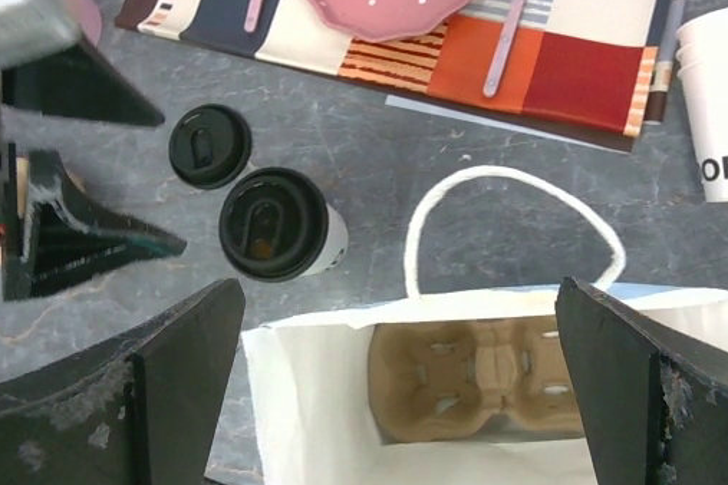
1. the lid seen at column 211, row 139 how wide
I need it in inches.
3.3in
